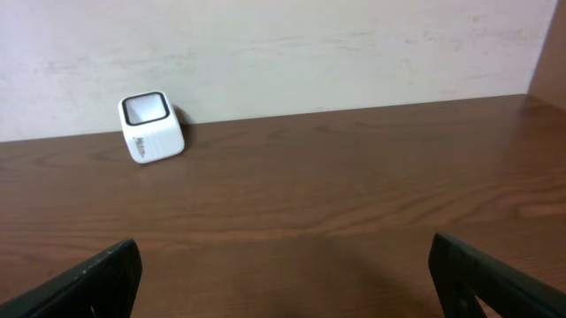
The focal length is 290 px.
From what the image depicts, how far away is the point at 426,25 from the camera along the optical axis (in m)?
0.53

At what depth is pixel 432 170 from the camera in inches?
15.72

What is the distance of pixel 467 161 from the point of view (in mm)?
412

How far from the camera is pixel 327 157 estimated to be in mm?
452

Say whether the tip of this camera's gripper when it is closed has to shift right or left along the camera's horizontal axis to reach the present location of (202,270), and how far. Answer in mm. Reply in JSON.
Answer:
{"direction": "left", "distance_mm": 79}

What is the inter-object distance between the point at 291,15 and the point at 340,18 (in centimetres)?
8.9

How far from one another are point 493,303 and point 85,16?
651 mm

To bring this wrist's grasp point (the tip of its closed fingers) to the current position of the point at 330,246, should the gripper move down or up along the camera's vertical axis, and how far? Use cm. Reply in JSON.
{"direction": "down", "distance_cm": 5.9}

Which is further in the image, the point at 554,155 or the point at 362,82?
the point at 362,82

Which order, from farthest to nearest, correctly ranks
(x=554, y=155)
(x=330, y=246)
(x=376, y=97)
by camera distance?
(x=376, y=97), (x=554, y=155), (x=330, y=246)

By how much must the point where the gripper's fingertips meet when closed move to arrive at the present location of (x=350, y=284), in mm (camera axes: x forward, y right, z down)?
(165, 64, 81)

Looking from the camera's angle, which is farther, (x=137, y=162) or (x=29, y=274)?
(x=137, y=162)

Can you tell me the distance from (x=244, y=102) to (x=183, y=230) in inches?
12.93

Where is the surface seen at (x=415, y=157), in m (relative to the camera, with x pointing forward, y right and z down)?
(0.432, 0.203, 0.000)

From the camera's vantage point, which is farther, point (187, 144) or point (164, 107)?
point (187, 144)

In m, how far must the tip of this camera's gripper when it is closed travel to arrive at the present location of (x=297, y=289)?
0.19

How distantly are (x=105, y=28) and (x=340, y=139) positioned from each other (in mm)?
464

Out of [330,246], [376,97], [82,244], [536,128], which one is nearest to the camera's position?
[330,246]

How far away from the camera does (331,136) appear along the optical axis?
0.51m

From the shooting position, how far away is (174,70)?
55.5 centimetres

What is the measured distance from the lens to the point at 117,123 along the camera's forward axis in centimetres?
60.8

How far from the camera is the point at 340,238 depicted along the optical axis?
307 mm

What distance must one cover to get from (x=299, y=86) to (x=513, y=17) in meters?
0.42

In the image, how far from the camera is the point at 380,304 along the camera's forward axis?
242 mm

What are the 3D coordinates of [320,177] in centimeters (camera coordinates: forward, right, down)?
(40.7, 5.7, 2.9)

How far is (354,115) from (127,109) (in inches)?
16.54

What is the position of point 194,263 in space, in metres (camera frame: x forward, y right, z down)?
(0.296, -0.089, 0.110)
